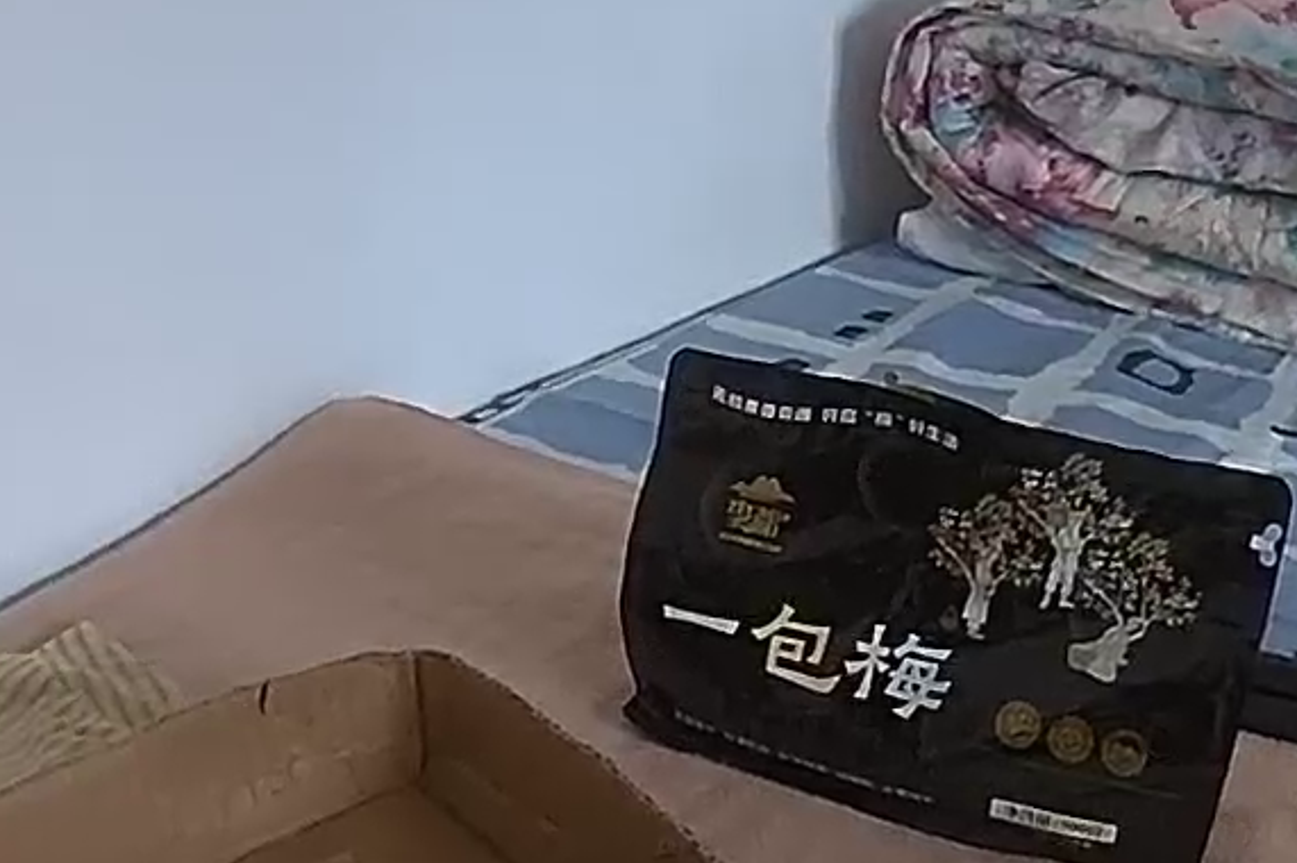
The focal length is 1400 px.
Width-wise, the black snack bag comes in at 153 millimetres.
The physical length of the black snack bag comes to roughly 232 millimetres.
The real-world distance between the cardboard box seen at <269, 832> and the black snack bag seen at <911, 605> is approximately 242 millimetres.
